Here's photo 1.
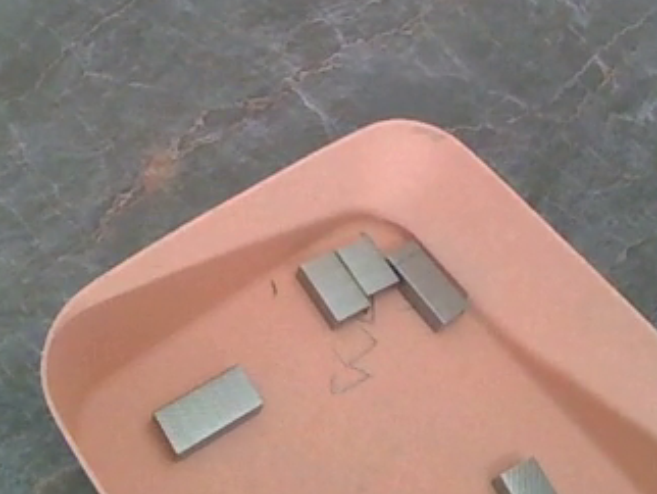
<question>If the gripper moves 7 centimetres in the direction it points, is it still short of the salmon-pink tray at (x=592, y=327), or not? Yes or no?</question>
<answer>yes</answer>
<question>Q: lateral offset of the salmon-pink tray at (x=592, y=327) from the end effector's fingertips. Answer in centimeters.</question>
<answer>right by 7.2 centimetres</answer>
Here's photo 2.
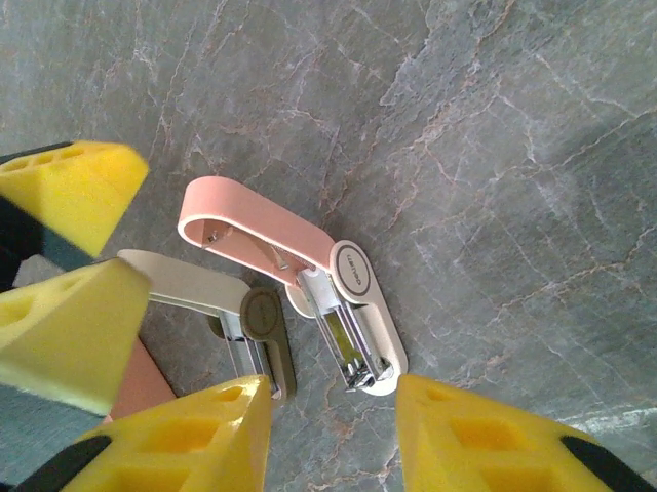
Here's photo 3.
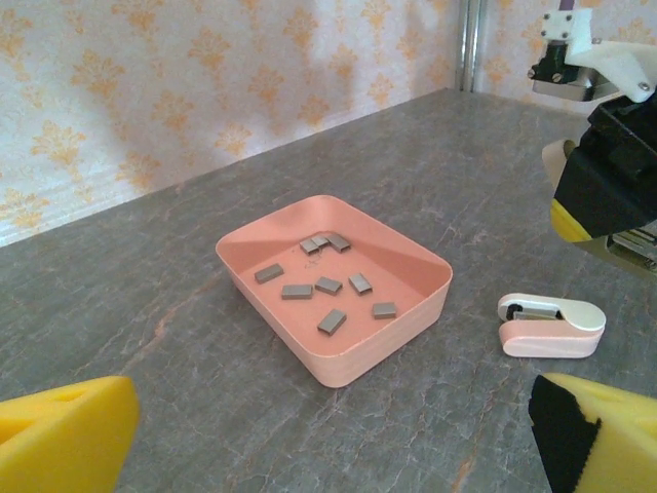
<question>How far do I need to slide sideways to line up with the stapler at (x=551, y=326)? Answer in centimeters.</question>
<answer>right by 15.1 centimetres</answer>
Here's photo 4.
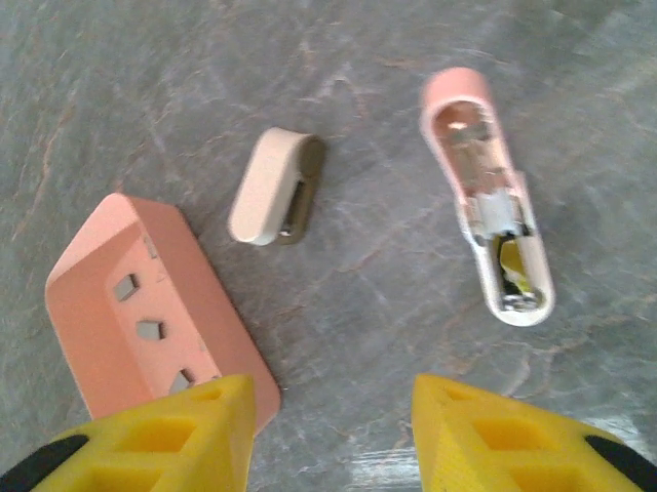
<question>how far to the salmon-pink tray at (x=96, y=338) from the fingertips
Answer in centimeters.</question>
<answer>about 28.8 centimetres</answer>
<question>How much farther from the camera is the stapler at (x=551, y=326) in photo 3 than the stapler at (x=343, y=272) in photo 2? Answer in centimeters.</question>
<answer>12.0 centimetres</answer>
